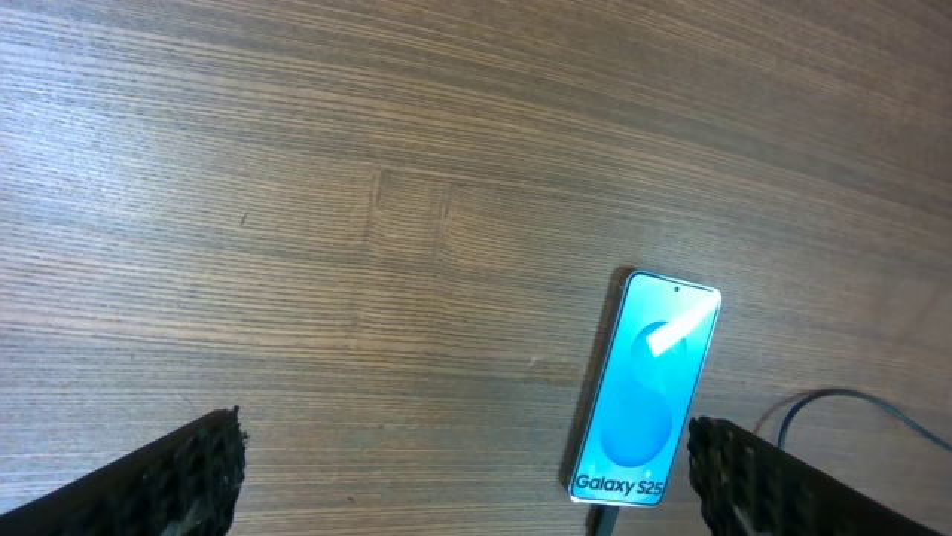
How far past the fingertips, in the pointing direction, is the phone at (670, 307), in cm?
18.3
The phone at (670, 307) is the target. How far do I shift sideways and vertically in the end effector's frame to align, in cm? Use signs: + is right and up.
(11.8, -7.8)
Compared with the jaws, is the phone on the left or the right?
right
